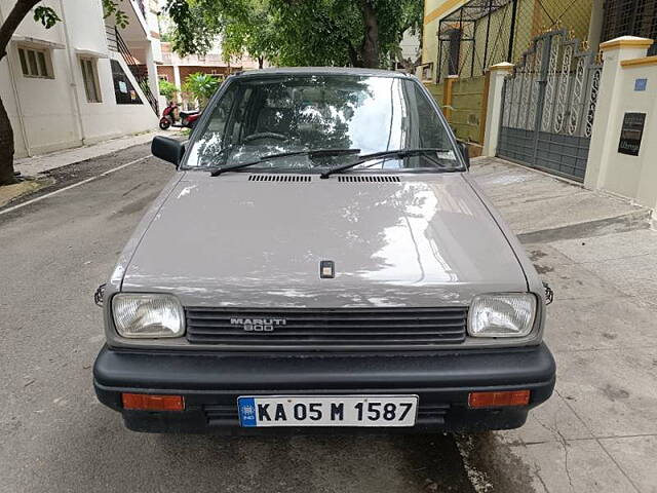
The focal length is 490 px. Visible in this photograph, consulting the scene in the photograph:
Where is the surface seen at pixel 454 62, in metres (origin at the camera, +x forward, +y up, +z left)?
(16.48, 6.23, -4.25)

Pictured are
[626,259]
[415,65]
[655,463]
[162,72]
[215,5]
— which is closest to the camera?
[655,463]

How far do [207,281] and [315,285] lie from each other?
40 cm

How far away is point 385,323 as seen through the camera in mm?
1802

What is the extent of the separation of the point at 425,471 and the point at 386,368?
27.8 inches

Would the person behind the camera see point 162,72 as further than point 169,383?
Yes

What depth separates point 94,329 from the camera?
11.5 ft

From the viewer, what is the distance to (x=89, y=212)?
283 inches

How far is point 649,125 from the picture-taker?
5023mm

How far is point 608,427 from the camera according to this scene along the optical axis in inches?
95.3

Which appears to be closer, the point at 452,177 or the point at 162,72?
the point at 452,177

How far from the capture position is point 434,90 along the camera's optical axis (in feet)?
45.9

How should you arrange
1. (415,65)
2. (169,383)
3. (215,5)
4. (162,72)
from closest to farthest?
(169,383)
(215,5)
(415,65)
(162,72)

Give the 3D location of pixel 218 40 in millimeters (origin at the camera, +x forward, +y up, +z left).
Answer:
(39000, 16467, 8829)

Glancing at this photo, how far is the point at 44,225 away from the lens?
647cm

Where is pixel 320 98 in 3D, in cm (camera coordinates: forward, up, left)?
(304, 93, 5)

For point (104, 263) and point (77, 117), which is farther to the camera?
point (77, 117)

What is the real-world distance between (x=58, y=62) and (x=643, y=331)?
16.2 metres

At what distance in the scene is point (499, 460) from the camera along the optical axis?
223 cm

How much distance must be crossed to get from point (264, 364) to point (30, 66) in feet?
49.3

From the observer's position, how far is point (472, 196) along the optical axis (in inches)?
95.3

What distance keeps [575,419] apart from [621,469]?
0.35 m

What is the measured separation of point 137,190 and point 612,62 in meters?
7.50
